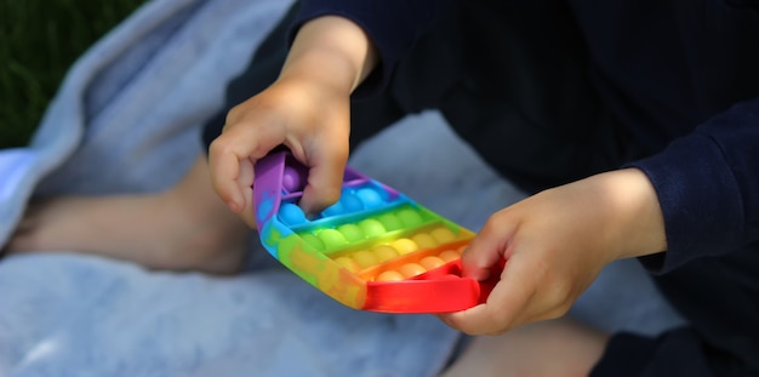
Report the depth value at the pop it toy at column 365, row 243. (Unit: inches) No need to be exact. Close to 28 inches.
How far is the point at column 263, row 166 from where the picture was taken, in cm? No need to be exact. It's 73 centimeters away.
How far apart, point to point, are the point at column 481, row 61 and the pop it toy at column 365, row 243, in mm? I'd say 242 millimeters.
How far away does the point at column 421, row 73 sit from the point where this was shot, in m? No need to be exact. That's 0.90 meters.
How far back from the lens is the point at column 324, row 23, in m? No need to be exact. About 0.79 meters from the camera.
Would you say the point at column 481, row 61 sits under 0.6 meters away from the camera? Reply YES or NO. NO
